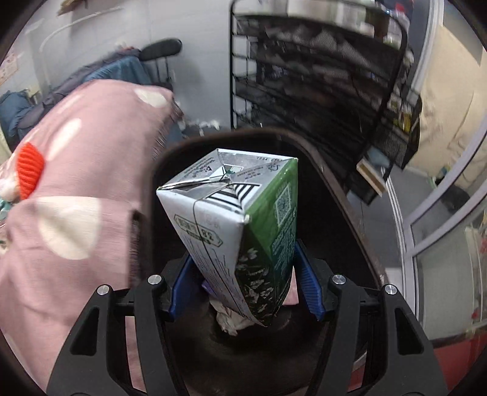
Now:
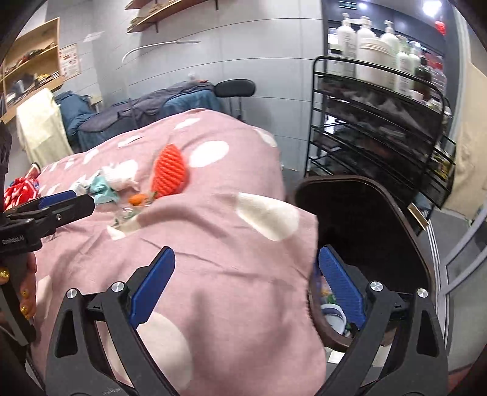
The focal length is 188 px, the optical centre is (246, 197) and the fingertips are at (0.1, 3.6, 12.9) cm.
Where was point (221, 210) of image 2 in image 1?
[22, 227]
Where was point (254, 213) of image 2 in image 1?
[52, 224]
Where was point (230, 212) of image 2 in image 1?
[31, 226]
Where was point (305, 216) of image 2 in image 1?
[112, 220]
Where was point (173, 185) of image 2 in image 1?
[31, 186]
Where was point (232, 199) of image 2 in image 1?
[33, 208]
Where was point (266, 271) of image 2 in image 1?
[56, 308]
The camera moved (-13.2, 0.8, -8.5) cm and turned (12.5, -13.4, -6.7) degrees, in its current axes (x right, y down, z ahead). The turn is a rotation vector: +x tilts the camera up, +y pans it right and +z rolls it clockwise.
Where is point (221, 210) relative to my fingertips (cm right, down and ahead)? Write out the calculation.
Match in image 1: (22, 227)
Lens distortion: too large to triangulate
Depth ≈ 18.0 cm
Right of the camera = (x - centre x) · depth / focal length = (221 - 246) · 18.0 / 188 = -2.4 cm
Down from the camera = (y - centre y) · depth / focal length = (210 - 197) · 18.0 / 188 = 1.2 cm
From the fingertips = (right, down, depth) - fingertips = (-2.4, 1.2, 18.0) - (0.1, 3.6, 12.9) = (-2.5, -2.4, 5.1) cm
If I closed now, would that point be between the fingertips? no
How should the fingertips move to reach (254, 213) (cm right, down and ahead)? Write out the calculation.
Match in image 1: (52, 224)
Lens distortion: too large to triangulate
Depth ≈ 19.2 cm
Right of the camera = (x - centre x) · depth / focal length = (254 - 246) · 19.2 / 188 = 0.8 cm
Down from the camera = (y - centre y) · depth / focal length = (213 - 197) · 19.2 / 188 = 1.6 cm
From the fingertips = (right, down, depth) - fingertips = (0.8, 1.6, 19.2) - (0.1, 3.6, 12.9) = (0.7, -2.0, 6.3) cm
If I closed now, would that point be between the fingertips? no
